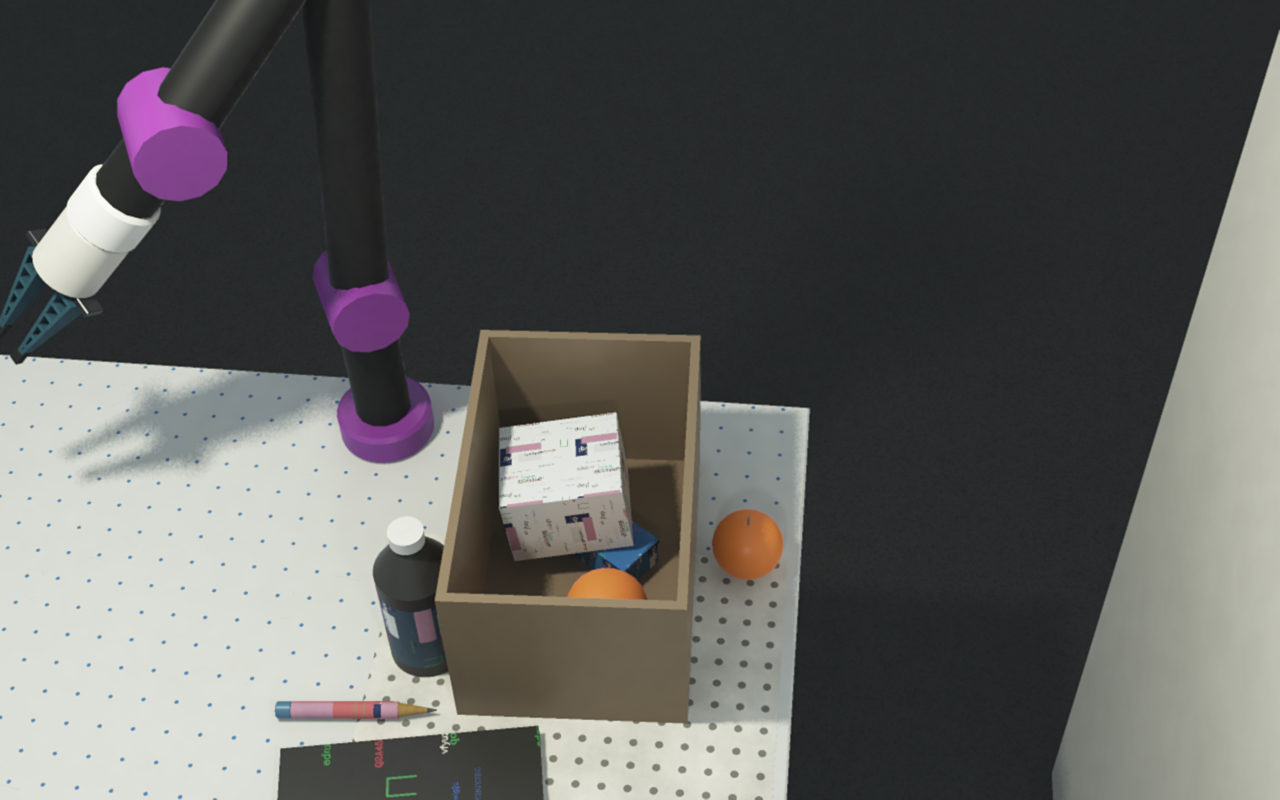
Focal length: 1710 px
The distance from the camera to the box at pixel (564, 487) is 4.9 ft.
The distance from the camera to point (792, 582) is 5.1 ft.
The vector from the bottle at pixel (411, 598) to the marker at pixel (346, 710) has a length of 0.4 ft.
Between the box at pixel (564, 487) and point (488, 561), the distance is 0.4 ft.
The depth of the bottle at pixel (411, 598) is 4.7 ft.
